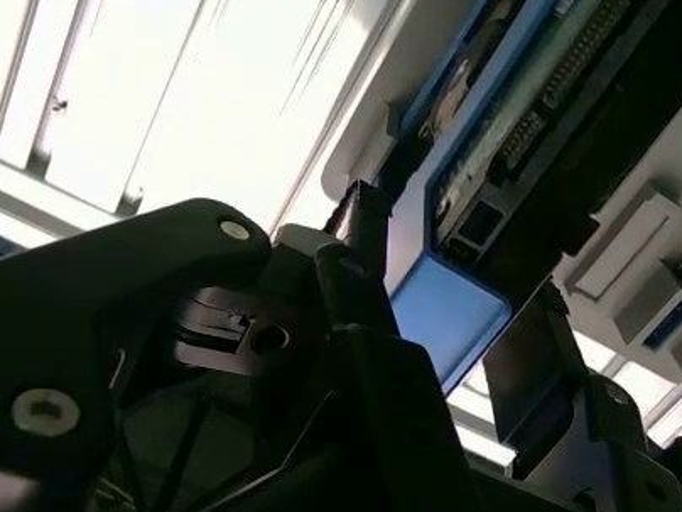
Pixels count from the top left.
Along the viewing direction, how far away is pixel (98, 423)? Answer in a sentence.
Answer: The distance between the lens and pixel (98, 423) is 6.9 cm.
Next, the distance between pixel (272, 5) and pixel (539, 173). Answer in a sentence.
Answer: Measured point to point, pixel (272, 5) and pixel (539, 173) are 17.3 cm apart.
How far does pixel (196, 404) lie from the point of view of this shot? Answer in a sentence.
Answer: The distance between the camera and pixel (196, 404) comes out to 135.2 cm.
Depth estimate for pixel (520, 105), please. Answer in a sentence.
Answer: The distance between the lens and pixel (520, 105) is 12.4 cm.
